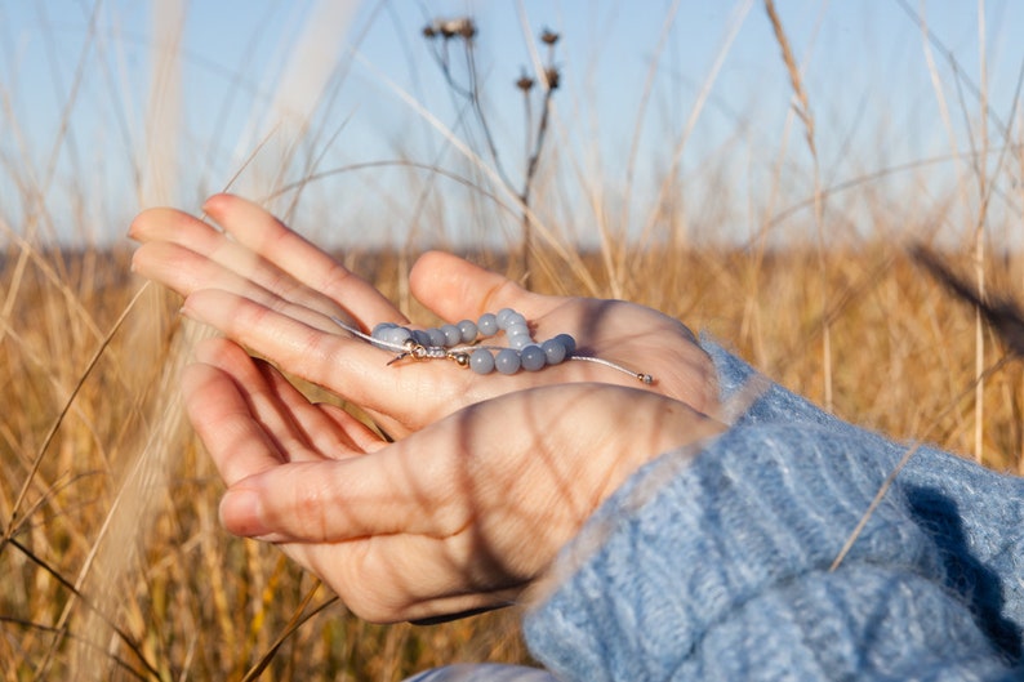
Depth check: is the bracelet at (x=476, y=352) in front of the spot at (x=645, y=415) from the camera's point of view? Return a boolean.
False
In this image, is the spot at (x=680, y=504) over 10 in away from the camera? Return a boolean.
True
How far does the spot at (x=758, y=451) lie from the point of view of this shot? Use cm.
Roughly 32.9 cm
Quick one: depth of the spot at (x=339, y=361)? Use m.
Roughly 0.408 m
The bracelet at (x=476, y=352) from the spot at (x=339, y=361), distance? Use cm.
Roughly 4.3 cm
